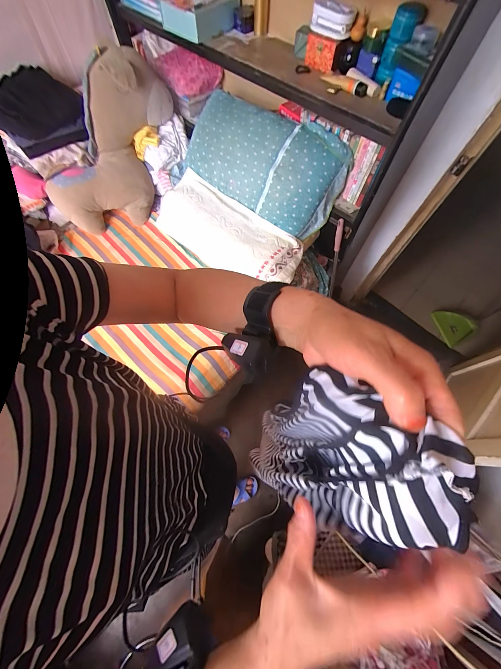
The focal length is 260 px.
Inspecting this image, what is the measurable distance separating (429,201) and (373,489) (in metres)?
1.27

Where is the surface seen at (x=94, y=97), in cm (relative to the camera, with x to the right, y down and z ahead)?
(-57.6, -87.7, 97.1)

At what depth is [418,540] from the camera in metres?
0.15

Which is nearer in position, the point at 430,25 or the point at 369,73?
the point at 430,25

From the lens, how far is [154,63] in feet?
3.57

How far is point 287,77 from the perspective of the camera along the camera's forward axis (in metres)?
0.85

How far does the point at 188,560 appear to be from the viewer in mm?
429

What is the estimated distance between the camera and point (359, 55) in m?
0.80

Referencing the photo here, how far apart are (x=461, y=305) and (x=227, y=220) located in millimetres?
1699

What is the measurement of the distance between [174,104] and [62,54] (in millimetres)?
425

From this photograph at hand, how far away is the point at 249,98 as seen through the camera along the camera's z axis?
114.6cm

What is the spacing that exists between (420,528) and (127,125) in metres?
1.44

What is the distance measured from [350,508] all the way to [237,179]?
115.6cm

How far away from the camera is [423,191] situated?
994 millimetres

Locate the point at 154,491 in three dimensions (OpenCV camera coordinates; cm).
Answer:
(-11.9, 19.4, 32.5)

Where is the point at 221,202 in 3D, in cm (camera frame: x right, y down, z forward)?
(-12.5, -56.4, 112.1)

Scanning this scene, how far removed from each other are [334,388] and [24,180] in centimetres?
141.6

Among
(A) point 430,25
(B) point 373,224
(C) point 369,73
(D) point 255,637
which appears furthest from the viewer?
(B) point 373,224

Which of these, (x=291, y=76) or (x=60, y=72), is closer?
(x=291, y=76)

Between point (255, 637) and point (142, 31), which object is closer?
point (255, 637)

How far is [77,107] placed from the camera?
39.08 inches

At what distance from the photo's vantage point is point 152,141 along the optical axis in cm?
113.8

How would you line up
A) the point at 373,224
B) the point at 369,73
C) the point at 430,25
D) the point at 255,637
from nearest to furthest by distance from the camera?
1. the point at 255,637
2. the point at 430,25
3. the point at 369,73
4. the point at 373,224
